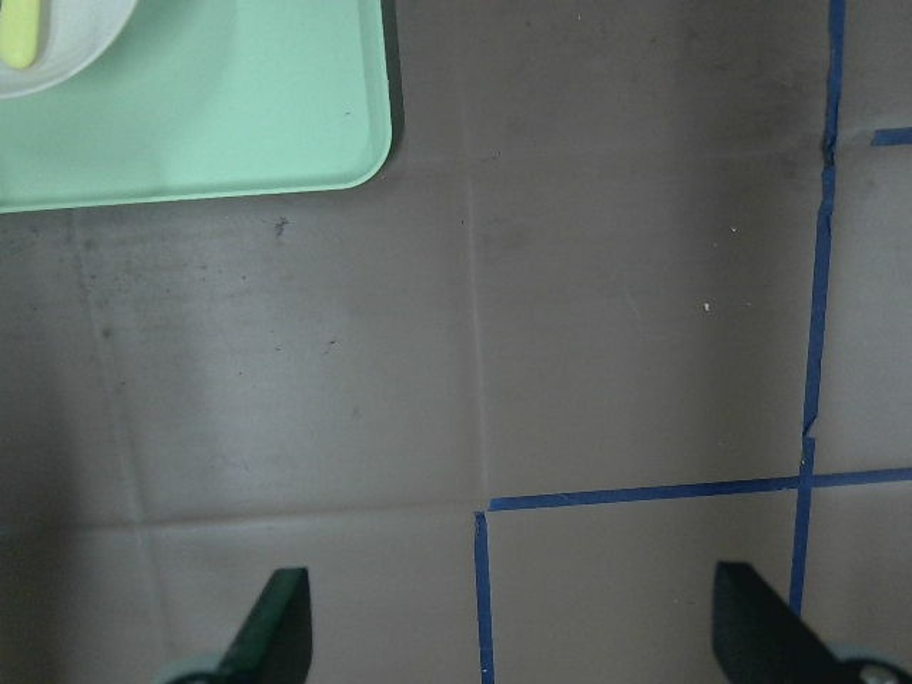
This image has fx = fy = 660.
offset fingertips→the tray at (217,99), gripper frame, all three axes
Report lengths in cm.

I'd say 16.0 centimeters left, 18.0 centimeters up and 25.5 centimeters forward.

